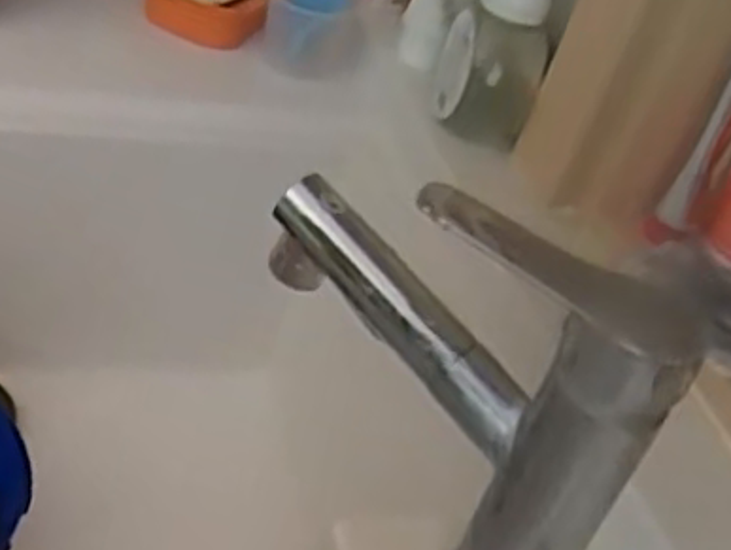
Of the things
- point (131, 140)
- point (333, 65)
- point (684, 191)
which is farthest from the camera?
point (333, 65)

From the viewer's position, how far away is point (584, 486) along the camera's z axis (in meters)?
0.449

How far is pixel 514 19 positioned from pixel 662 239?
165 mm

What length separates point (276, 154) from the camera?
768 millimetres

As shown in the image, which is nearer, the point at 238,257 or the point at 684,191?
the point at 684,191

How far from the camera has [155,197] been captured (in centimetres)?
74.6

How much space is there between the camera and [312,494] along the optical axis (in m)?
0.779

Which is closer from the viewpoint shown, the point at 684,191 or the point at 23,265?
the point at 684,191

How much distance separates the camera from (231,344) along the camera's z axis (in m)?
0.802

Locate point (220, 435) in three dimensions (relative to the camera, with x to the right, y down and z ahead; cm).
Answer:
(-10.7, 11.7, 80.5)

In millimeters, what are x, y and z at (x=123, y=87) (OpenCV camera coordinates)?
(-179, -138, 785)

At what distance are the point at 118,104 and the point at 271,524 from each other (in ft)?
1.032

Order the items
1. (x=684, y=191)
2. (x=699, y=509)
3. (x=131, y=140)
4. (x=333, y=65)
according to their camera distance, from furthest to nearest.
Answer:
(x=333, y=65)
(x=131, y=140)
(x=684, y=191)
(x=699, y=509)

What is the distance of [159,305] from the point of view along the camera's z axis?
0.789 m

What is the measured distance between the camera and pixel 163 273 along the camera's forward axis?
77.5 cm

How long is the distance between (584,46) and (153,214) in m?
0.308

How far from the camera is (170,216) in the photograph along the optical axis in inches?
29.68

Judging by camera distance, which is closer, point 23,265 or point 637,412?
point 637,412

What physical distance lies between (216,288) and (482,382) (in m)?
0.348

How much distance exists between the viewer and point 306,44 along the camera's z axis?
0.810m

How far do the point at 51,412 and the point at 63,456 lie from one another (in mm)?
32

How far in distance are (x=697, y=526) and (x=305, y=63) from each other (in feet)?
1.406

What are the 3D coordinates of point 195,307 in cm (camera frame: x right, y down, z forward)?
(-12.4, 2.4, 79.2)
